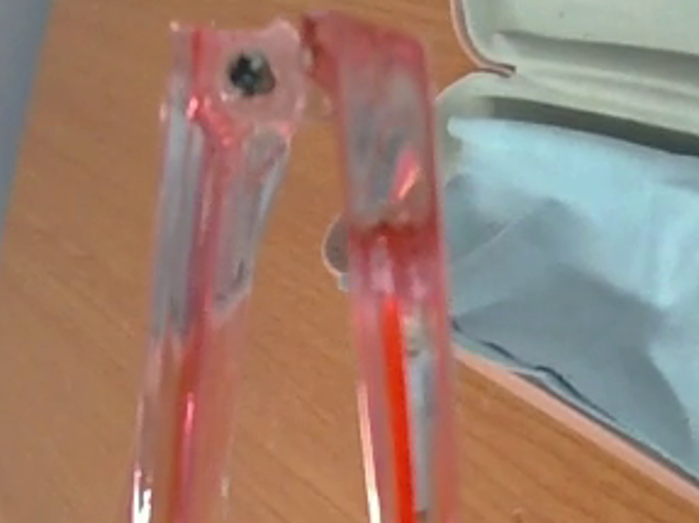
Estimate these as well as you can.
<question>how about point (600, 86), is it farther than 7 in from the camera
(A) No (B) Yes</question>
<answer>(B)</answer>
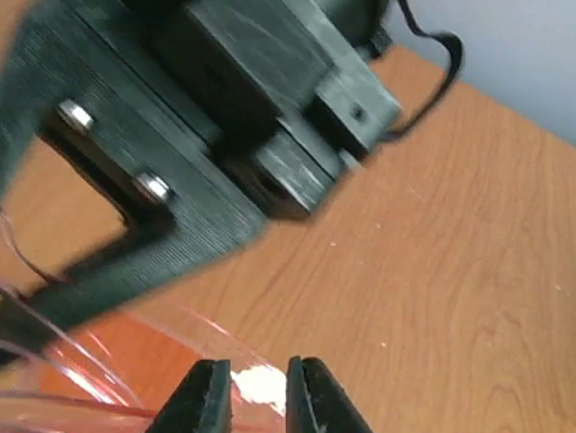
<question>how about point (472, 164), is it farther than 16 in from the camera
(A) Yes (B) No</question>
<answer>(A)</answer>
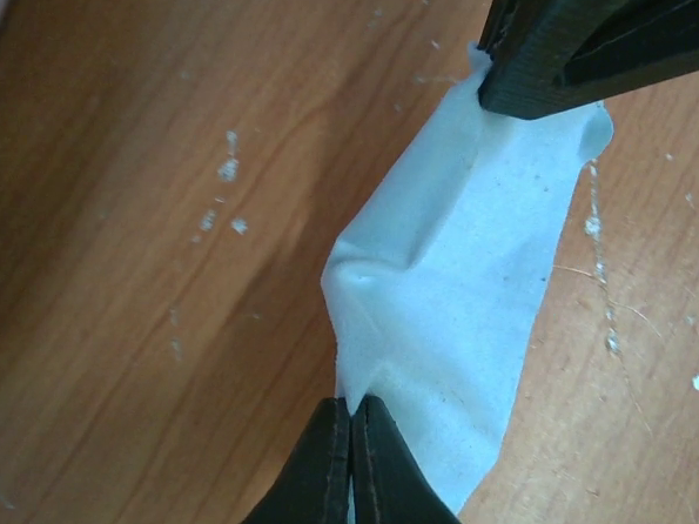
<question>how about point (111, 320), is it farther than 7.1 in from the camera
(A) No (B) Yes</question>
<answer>(A)</answer>
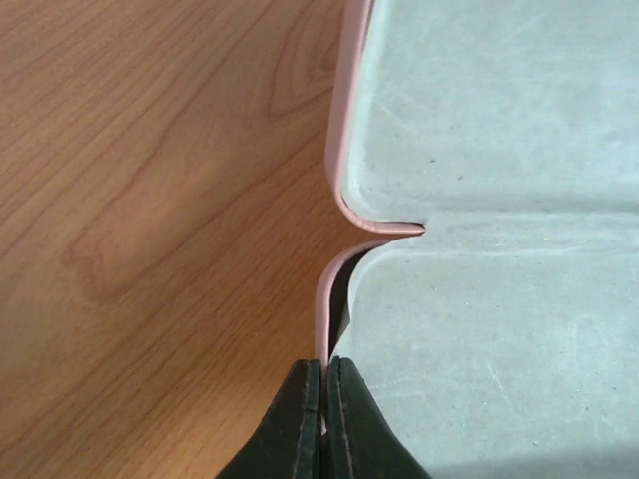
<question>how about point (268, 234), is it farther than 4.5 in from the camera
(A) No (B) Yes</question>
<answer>(B)</answer>
